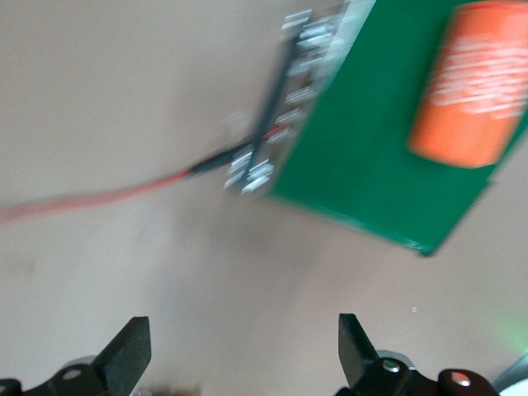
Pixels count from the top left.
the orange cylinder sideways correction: right by 131 mm
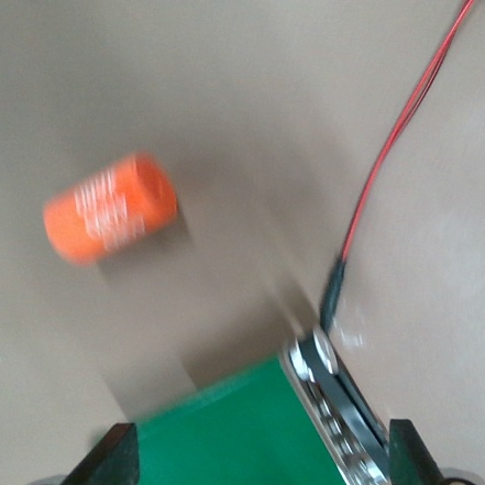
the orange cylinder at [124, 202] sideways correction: left by 102 mm
